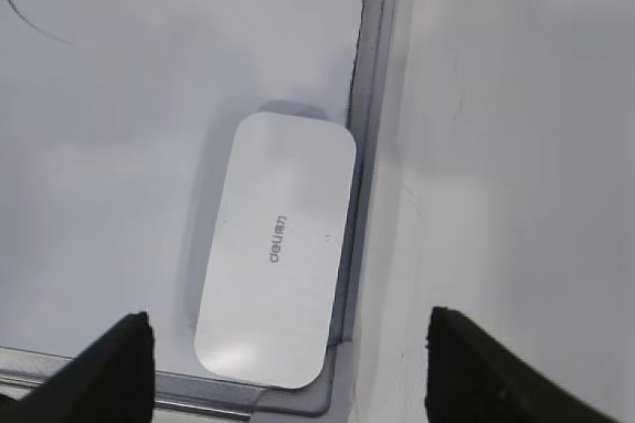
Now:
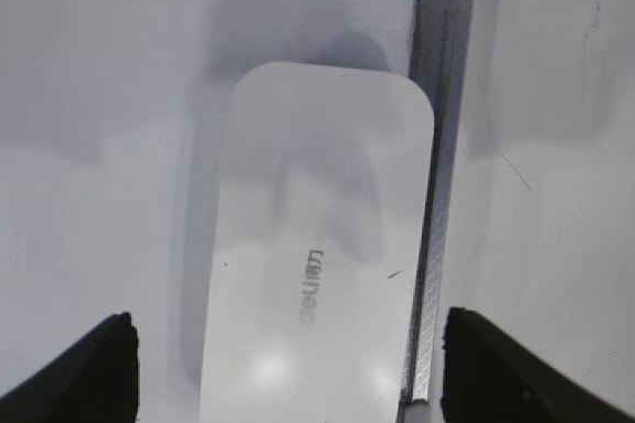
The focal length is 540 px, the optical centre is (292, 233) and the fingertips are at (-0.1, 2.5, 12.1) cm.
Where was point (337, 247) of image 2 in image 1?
[296, 216]
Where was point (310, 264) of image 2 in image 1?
[278, 224]
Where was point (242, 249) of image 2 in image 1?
[235, 210]
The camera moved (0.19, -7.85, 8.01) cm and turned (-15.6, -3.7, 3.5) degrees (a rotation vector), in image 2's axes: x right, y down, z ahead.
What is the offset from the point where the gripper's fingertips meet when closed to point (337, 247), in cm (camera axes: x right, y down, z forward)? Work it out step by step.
In image 1: (296, 216)
Lens distortion: small
With the camera's turn undone = (296, 216) rotated by (15.6, 3.7, -3.5) degrees = (326, 62)
Parallax in y = 62 − 247 = -185 px
Pixels from centre = 62 − 233 = -171 px
Depth = (focal length × move down − pixels from centre × move ahead) / parallax = (540 × (-7.85) − (-171) × 8.01) / (-185) = (-4239 − (-1369.71)) / (-185) = -2869.29 / (-185) = 15.5 cm
Right of the camera = (x − centre x) × depth / focal length = (337 − 292) × 15.5 / 540 = 1.3 cm
Down from the camera = (y − centre y) × depth / focal length = (247 − 233) × 15.5 / 540 = 0.4 cm
From the fingertips = (right, down, depth) − fingertips = (1.3, 0.4, 15.5) − (-0.1, 2.5, 12.1) = (1.4, -2.1, 3.4) cm
If I closed now, would that point be between the fingertips? no
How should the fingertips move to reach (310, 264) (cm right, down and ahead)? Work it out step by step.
In image 1: (278, 224)
Lens distortion: small
With the camera's turn undone = (278, 224) rotated by (15.6, 3.7, -3.5) degrees = (308, 72)
Parallax in y = 72 − 264 = -192 px
Pixels from centre = 72 − 233 = -161 px
Depth = (focal length × move down − pixels from centre × move ahead) / parallax = (540 × (-7.85) − (-161) × 8.01) / (-192) = (-4239 − (-1289.61)) / (-192) = -2949.39 / (-192) = 15.4 cm
Right of the camera = (x − centre x) × depth / focal length = (310 − 292) × 15.4 / 540 = 0.5 cm
Down from the camera = (y − centre y) × depth / focal length = (264 − 233) × 15.4 / 540 = 0.9 cm
From the fingertips = (right, down, depth) − fingertips = (0.5, 0.9, 15.4) − (-0.1, 2.5, 12.1) = (0.6, -1.6, 3.3) cm
If I closed now, would that point be between the fingertips? no
